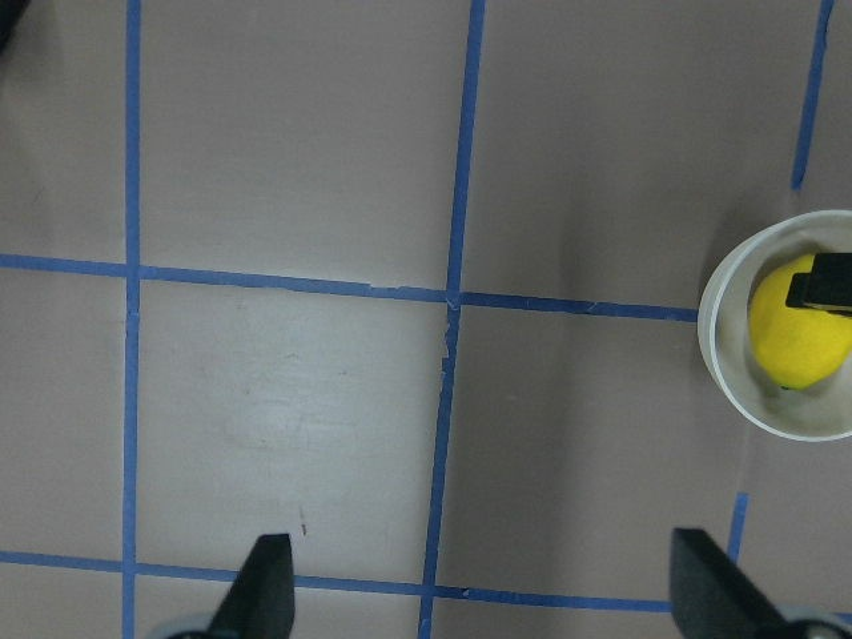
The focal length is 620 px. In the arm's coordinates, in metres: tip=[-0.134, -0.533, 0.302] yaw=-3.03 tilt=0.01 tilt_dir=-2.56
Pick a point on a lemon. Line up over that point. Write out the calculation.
Lemon: at (800, 345)
Where the gripper would land: (445, 354)
Offset right in the image ~ 0.232 m
Offset up in the image ~ 0.011 m
Image right, in the arm's axes = (cos(yaw), sin(yaw)) = (cos(-3.03), sin(-3.03)) = (-0.994, -0.111)
Image up, in the arm's axes = (-sin(yaw), cos(yaw)) = (0.111, -0.994)
Move = offset right * image right + offset up * image up = 0.232 * (-0.994, -0.111) + 0.011 * (0.111, -0.994) = (-0.229, -0.037) m
Goal = tip + move = (-0.134, -0.533) + (-0.229, -0.037) = (-0.363, -0.570) m
Distance to move = sqrt((-0.229)**2 + (-0.037)**2) = 0.232 m
Lined up to begin with (within 0.02 m)? 0.232 >= 0.02, so no
